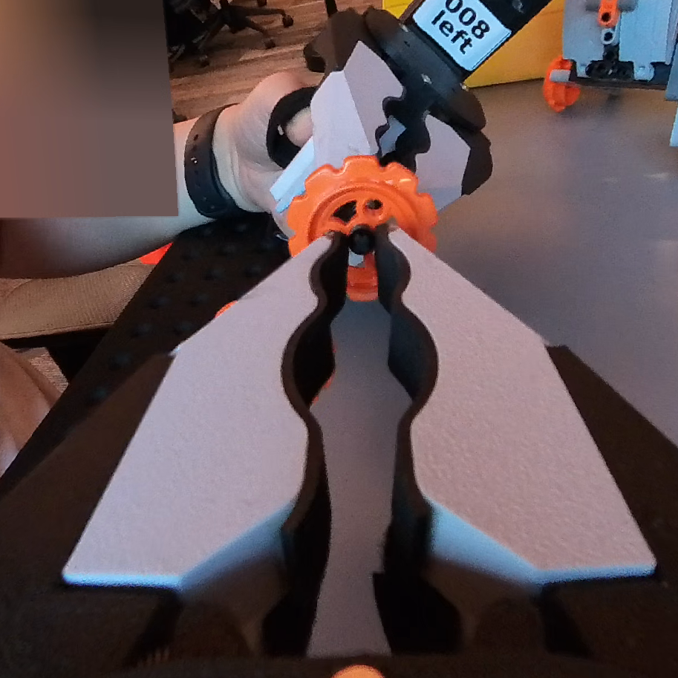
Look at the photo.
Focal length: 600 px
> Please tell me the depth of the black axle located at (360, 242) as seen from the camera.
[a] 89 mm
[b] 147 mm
[b]
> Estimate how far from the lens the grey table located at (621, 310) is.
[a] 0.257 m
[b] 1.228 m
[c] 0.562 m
[a]
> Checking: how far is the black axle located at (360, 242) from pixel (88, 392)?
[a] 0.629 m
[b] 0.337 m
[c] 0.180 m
[c]
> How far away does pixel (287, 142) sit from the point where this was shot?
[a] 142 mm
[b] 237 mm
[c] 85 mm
[b]
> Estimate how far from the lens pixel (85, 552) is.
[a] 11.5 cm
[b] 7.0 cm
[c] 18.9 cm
[b]
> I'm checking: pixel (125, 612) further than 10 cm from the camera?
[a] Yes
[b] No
[b]
